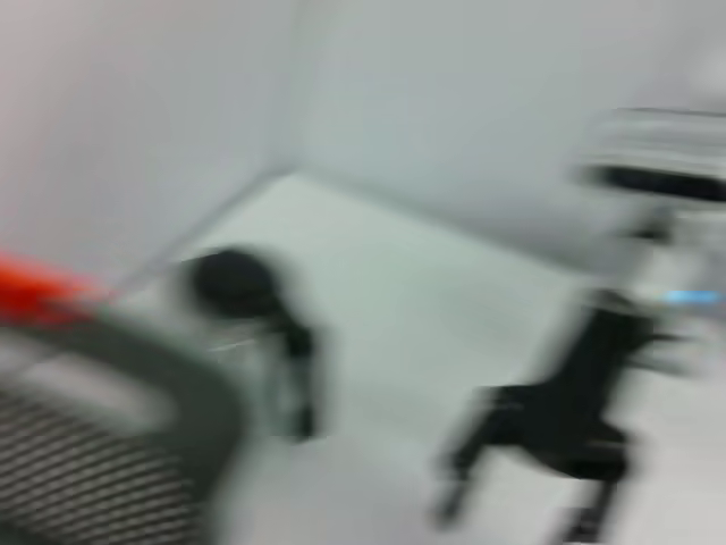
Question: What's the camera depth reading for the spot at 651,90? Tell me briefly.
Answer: About 71.4 centimetres.

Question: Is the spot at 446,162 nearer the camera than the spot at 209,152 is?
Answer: No.

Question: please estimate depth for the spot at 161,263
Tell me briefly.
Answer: Approximately 65.2 centimetres.

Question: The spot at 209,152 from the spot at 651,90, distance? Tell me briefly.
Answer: ~45.2 centimetres

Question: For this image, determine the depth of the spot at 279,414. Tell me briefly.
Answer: Close to 53.1 centimetres.

